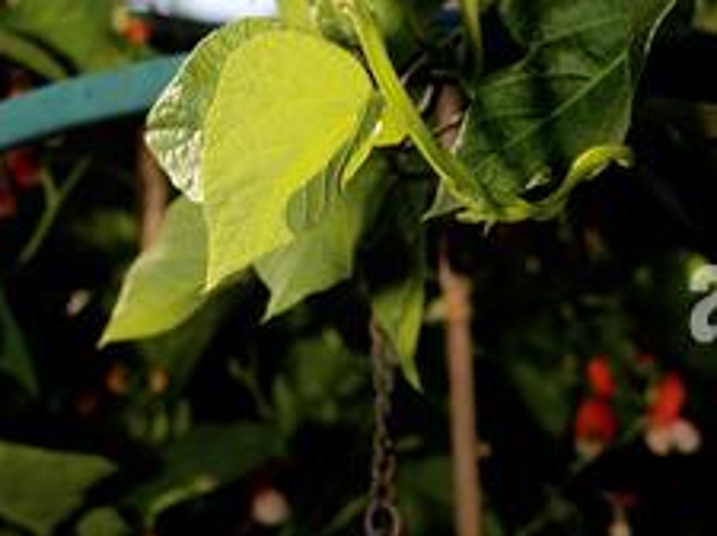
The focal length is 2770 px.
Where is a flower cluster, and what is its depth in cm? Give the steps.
Pixel: (651, 413)
Opposite edges: (581, 403), (696, 425)
Size in pixels = √((696 − 581)² + (425 − 403)²) = 117 px
True size ≈ 5.4 cm
Distance = focal length × true size ÷ size in pixels = 2770 × 5.4 ÷ 117 = 127.8 cm
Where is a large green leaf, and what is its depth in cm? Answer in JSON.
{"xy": [572, 59], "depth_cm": 76.9}
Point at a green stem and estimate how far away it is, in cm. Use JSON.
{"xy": [387, 68], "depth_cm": 68.2}
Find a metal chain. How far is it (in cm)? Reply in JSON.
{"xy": [383, 499], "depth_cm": 97.5}
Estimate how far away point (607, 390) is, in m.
1.282
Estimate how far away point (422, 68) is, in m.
0.851
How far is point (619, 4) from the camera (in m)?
0.771
